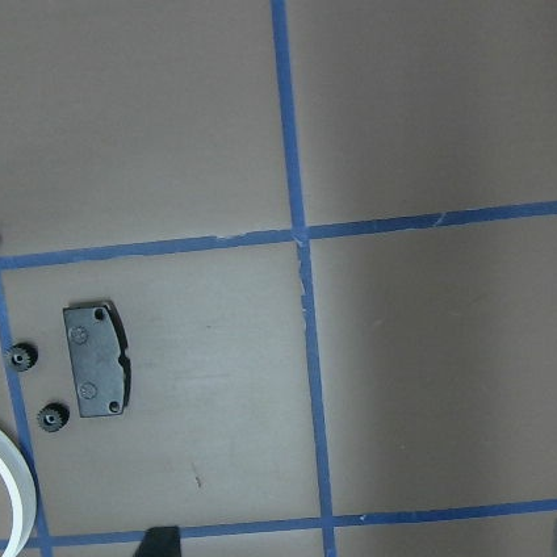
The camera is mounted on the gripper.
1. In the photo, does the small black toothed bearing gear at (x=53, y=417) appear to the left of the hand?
yes
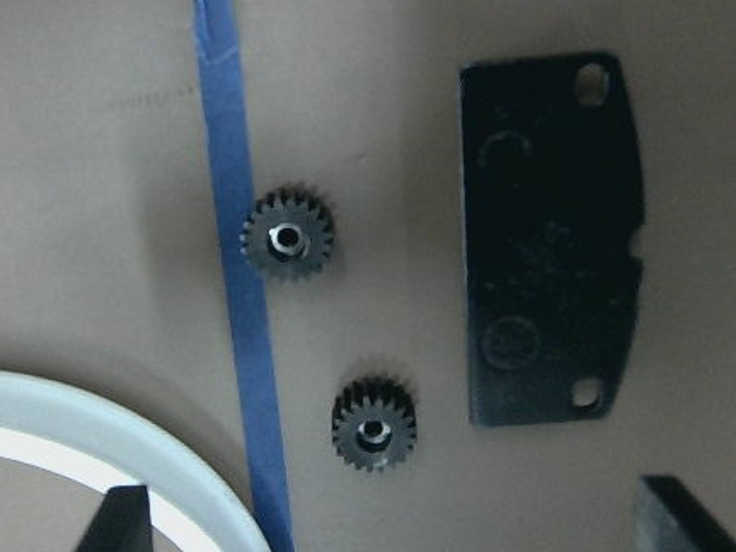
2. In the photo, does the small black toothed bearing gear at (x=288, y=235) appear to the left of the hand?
yes
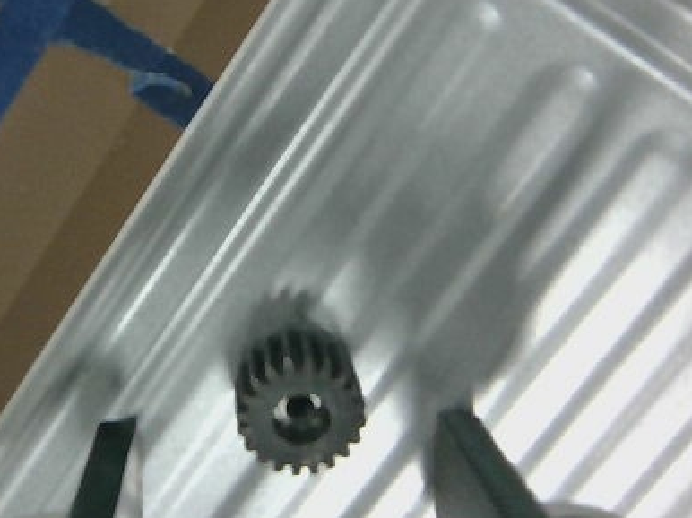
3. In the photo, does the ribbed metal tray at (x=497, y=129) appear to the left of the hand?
no
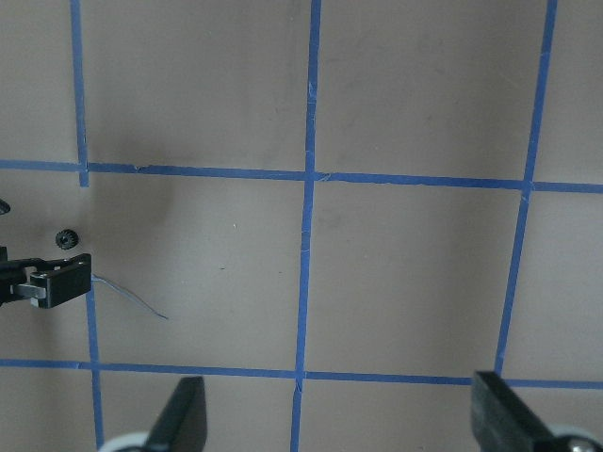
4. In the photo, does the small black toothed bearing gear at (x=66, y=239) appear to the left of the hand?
yes
